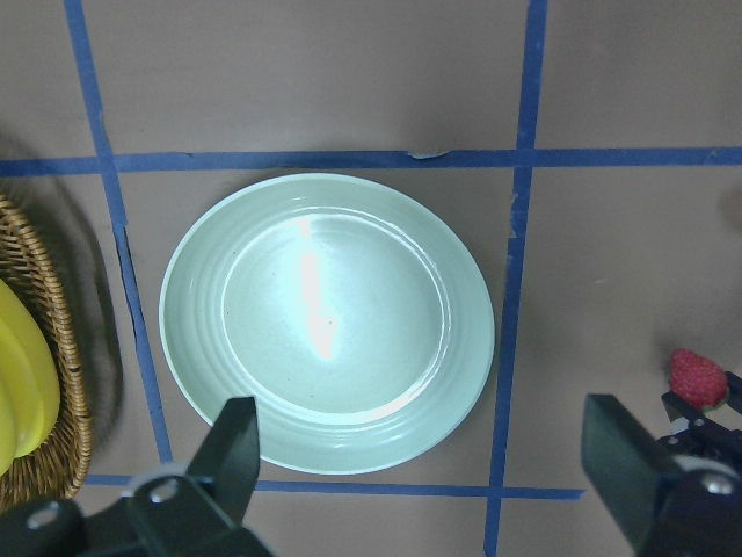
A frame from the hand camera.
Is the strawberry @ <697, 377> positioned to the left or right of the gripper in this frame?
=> For the strawberry @ <697, 377>, it's right.
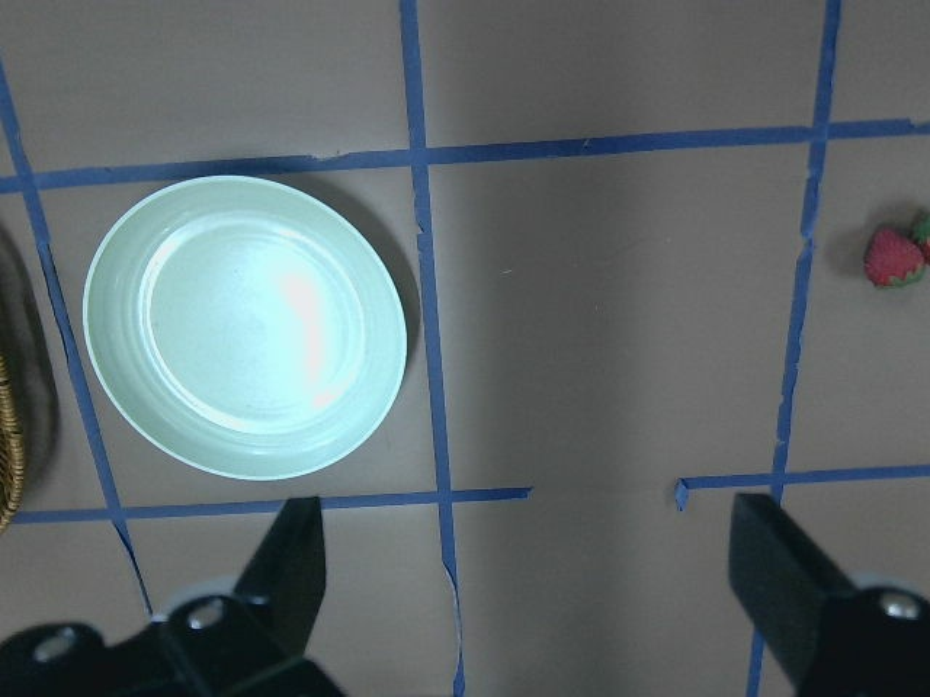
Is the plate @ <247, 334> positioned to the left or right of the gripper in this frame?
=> For the plate @ <247, 334>, it's left.
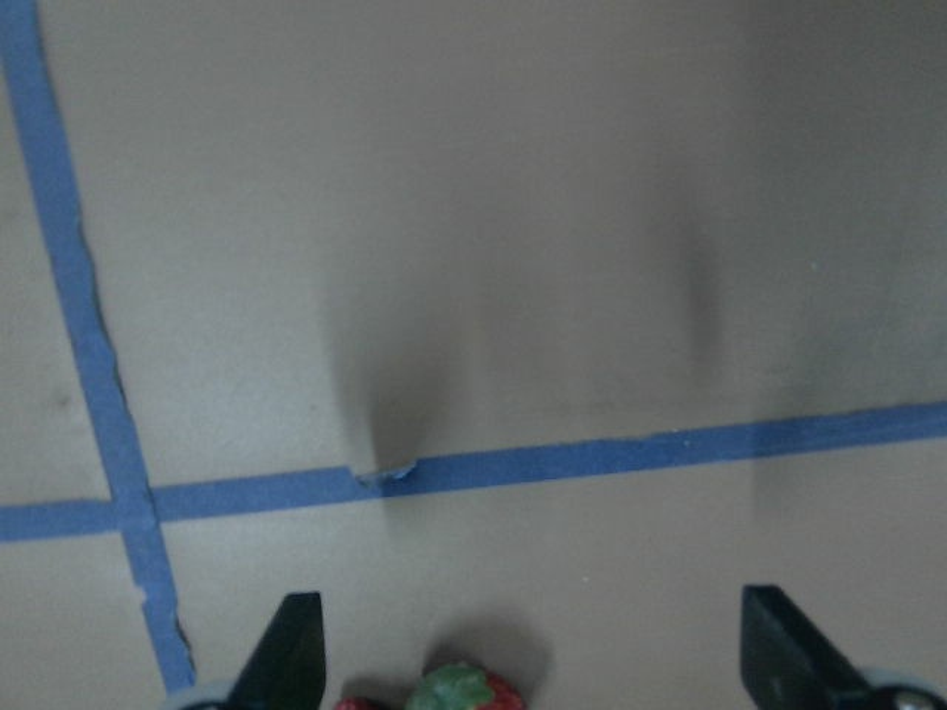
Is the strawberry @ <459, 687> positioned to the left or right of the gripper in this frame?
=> For the strawberry @ <459, 687>, it's left.
